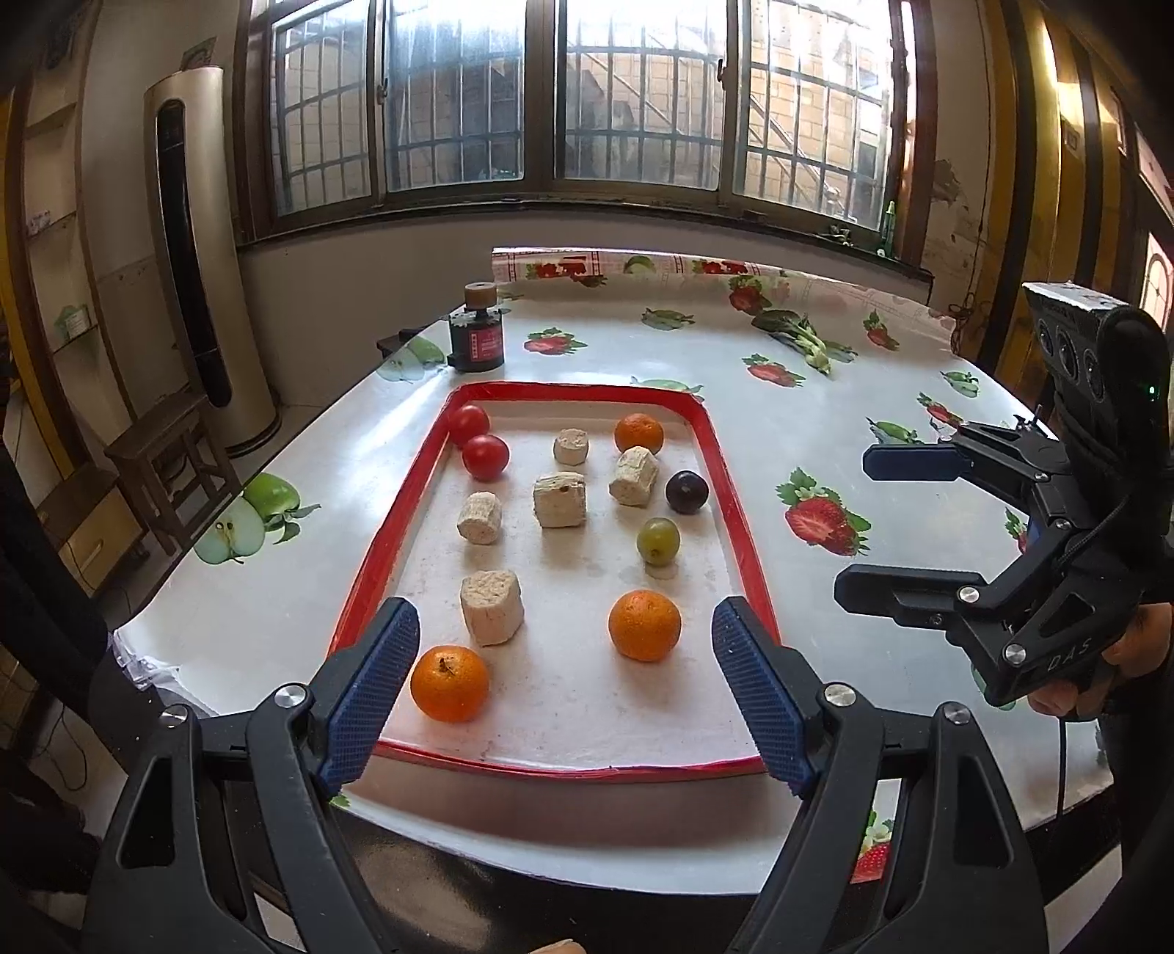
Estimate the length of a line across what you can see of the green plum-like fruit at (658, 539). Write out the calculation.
Real span ≈ 2.8 cm
Opposite edges: (658, 518), (658, 566)
Span in pixels = 566 - 518 = 48 px
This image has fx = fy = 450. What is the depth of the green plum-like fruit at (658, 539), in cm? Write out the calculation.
Depth = focal length · real span / span in pixels = 450 · 2.8 / 48 = 26.2 cm
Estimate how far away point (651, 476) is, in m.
0.296
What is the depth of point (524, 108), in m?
1.155
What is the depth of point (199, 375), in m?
1.412
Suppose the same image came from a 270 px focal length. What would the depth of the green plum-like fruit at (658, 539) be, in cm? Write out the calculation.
Depth = focal length · real span / span in pixels = 270 · 2.8 / 48 = 15.8 cm
